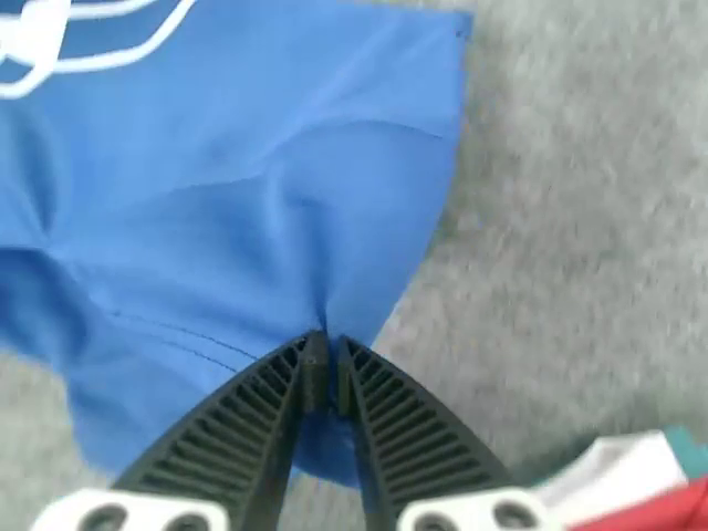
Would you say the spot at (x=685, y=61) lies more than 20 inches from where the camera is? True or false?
False.
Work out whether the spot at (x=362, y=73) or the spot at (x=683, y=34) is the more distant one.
The spot at (x=683, y=34).
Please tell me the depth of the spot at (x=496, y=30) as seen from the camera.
9.1 inches.
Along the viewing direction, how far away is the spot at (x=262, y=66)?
7.8 inches.
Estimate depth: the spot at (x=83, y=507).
2.8 inches.
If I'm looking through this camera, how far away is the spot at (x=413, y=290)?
9.8 inches.
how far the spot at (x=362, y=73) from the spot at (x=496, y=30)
3.2 inches.
